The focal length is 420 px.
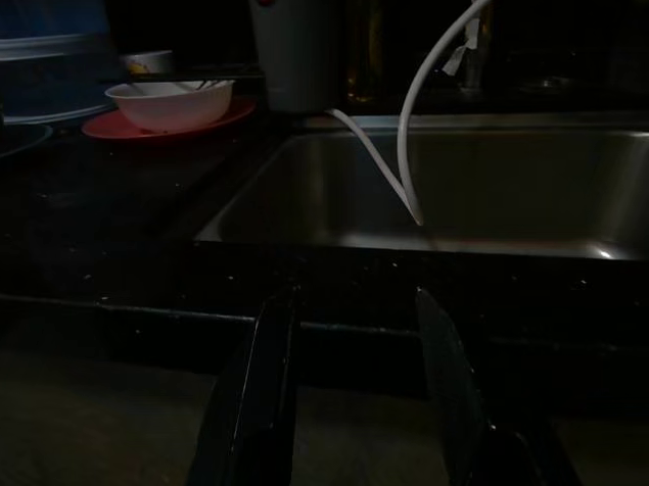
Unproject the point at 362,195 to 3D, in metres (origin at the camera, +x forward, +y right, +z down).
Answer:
(0.636, 0.058, -0.075)

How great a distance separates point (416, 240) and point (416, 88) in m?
0.26

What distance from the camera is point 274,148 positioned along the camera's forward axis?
0.55 meters

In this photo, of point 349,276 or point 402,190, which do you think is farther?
point 402,190

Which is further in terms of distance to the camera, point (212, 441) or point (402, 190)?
point (402, 190)

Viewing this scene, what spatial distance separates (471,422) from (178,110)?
0.49 meters

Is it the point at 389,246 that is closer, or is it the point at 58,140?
the point at 58,140

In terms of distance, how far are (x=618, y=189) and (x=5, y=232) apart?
684mm

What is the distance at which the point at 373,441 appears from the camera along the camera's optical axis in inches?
10.48

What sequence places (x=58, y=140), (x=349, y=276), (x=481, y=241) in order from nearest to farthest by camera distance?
(x=349, y=276), (x=58, y=140), (x=481, y=241)

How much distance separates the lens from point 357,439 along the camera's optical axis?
0.27 metres

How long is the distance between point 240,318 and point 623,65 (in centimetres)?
65.0

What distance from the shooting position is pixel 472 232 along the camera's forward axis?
0.64 metres

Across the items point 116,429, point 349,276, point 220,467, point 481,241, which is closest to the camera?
point 220,467

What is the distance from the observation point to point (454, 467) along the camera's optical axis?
0.250 feet

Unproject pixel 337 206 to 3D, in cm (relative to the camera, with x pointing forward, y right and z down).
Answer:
(63.9, 2.0, -5.8)

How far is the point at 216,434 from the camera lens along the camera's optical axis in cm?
6.6

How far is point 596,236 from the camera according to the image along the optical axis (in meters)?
0.59

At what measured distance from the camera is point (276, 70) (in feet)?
1.82

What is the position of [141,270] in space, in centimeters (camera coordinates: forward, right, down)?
(24.4, -10.9, 1.6)

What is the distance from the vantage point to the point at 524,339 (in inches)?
6.85

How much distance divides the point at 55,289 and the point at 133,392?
106 millimetres

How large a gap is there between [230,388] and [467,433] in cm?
4.3
